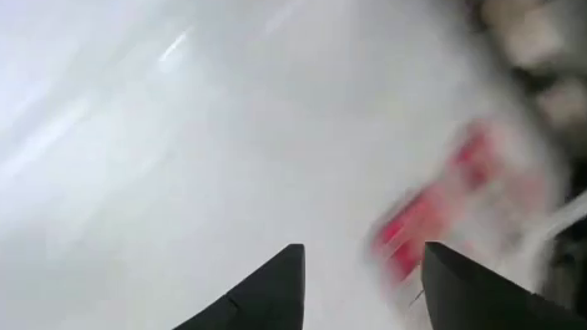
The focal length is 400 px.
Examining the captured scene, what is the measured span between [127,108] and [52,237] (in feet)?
0.301

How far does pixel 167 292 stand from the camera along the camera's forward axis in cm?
26.8

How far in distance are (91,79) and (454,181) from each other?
38.3 cm

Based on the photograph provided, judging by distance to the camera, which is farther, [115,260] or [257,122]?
[257,122]

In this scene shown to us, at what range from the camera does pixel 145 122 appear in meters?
0.283

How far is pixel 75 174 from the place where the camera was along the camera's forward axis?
25.3 cm

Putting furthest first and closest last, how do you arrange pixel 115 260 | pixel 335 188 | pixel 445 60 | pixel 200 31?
pixel 445 60 > pixel 335 188 > pixel 200 31 > pixel 115 260

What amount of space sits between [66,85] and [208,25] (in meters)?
0.114

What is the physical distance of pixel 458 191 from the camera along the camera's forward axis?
46.9 centimetres

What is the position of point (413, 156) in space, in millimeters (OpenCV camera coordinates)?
(132, -9, 435)

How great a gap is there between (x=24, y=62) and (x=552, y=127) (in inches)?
26.19

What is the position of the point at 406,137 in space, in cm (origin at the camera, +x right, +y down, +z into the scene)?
(12.4, -3.0, 43.5)

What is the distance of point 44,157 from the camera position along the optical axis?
9.71 inches

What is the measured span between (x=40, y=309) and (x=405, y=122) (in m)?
0.359

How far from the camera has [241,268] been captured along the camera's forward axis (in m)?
0.299

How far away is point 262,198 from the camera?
321mm

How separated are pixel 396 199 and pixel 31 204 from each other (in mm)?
305

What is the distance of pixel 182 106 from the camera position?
0.300 meters

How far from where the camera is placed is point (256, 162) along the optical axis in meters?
0.325

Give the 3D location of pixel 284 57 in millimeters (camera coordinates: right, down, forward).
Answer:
(-7, -93, 360)

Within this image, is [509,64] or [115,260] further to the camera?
[509,64]

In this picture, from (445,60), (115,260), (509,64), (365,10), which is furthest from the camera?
(509,64)

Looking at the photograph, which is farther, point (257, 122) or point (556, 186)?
point (556, 186)
